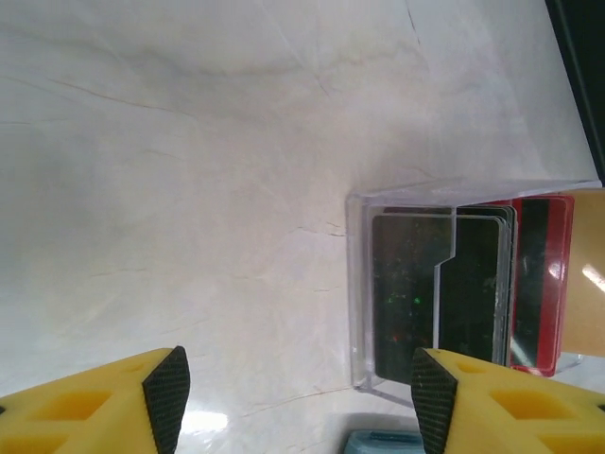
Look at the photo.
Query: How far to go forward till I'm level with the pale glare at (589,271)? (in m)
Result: 0.091
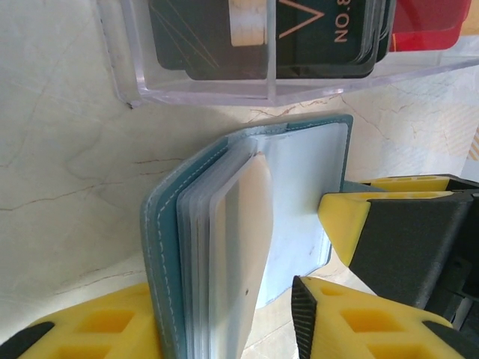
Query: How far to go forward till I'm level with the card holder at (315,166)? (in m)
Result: 0.082
